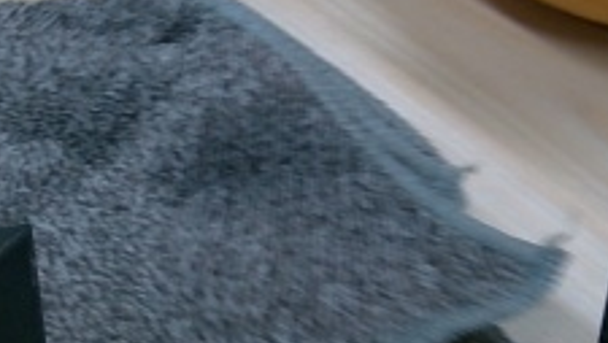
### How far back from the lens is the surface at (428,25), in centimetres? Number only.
19.5

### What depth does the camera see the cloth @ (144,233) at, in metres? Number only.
0.148

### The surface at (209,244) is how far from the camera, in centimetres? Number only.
14.5

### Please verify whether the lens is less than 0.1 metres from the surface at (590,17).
no

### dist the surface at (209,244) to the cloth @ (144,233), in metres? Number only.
0.018

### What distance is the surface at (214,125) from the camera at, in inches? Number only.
6.1

